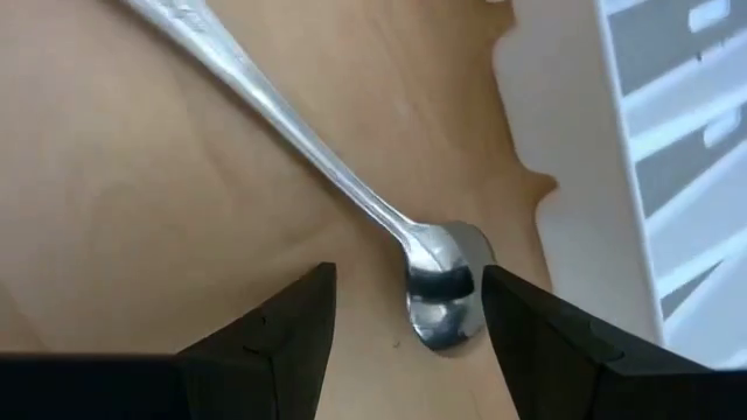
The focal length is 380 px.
**Find the gripper displacement, left-right and up-down in the camera view, that aligns it with the spoon at (438, 286). Round it.**
1 centimetre right; 1 centimetre down

**How much distance separates the camera from the spoon at (438, 286)?
A) 5 centimetres B) 8 centimetres C) 4 centimetres D) 12 centimetres**
D)

